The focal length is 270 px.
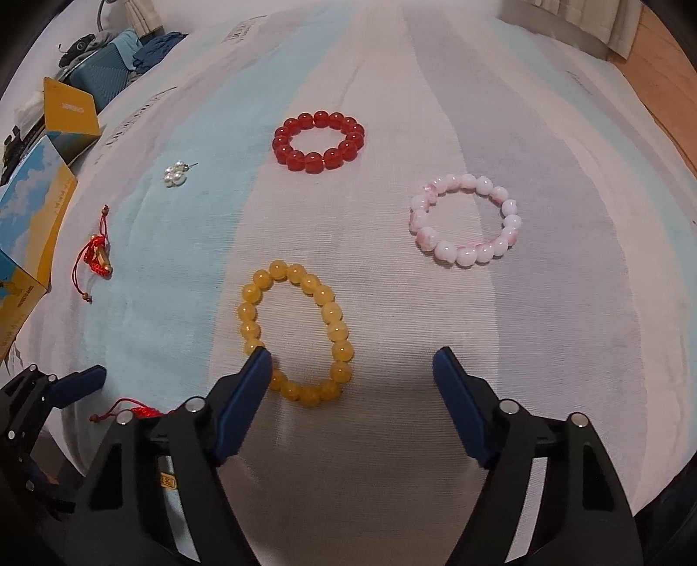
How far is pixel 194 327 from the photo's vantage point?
5.08 inches

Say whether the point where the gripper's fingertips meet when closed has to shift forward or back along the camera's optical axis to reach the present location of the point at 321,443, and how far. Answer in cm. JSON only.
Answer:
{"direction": "back", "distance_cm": 2.5}

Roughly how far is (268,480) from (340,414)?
0.164ft

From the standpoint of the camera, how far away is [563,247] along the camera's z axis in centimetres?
14.2

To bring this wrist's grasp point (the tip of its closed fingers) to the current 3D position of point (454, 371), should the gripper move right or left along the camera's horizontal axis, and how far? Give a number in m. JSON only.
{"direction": "right", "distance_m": 0.036}

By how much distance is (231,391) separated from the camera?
80mm

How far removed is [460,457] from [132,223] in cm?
28.0

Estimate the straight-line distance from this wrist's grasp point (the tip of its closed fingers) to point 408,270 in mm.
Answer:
51

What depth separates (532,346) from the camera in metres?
0.118

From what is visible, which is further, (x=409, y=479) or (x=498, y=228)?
(x=498, y=228)

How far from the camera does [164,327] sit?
12.9cm

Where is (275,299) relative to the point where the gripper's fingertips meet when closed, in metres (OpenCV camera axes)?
(-0.043, -0.028, 0.005)

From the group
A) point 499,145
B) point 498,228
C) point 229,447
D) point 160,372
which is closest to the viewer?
point 229,447

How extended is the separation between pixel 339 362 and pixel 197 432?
0.071 m

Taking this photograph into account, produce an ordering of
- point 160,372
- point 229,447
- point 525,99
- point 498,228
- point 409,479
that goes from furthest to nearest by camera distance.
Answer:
point 525,99 > point 498,228 > point 160,372 > point 409,479 > point 229,447

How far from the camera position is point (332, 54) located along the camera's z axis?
0.322 metres

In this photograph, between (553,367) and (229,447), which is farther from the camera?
(553,367)

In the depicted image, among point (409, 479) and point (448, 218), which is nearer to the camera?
point (409, 479)

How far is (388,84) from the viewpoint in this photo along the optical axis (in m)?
0.245

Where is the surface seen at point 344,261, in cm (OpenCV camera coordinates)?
(-0.6, -1.2, 14.1)

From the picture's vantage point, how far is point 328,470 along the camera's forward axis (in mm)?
99

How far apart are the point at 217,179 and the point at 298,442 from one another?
0.615 feet

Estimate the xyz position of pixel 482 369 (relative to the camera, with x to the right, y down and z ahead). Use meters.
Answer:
(0.062, 0.042, 0.116)

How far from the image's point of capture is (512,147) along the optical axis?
0.187 m

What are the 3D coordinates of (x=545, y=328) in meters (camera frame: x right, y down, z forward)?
(0.105, 0.025, 0.121)

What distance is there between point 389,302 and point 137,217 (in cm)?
21.7
